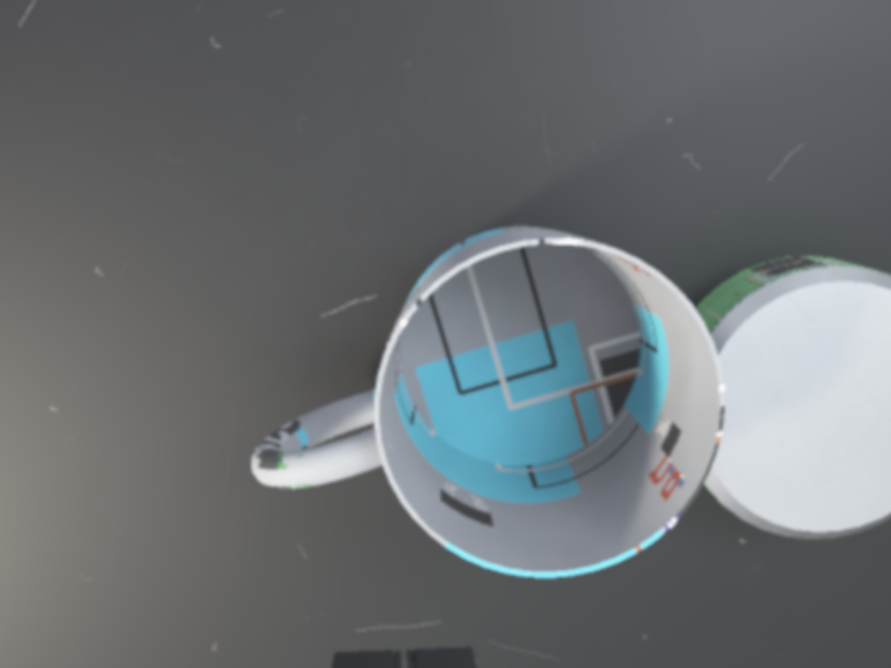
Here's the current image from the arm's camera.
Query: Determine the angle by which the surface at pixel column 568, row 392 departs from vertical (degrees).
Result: 90
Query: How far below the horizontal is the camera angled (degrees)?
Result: 79
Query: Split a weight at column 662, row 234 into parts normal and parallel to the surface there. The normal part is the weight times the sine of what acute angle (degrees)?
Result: 90
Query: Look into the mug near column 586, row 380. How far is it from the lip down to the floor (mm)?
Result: 78
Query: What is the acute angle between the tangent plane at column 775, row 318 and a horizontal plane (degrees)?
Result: 0
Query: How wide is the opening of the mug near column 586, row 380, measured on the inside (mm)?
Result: 85
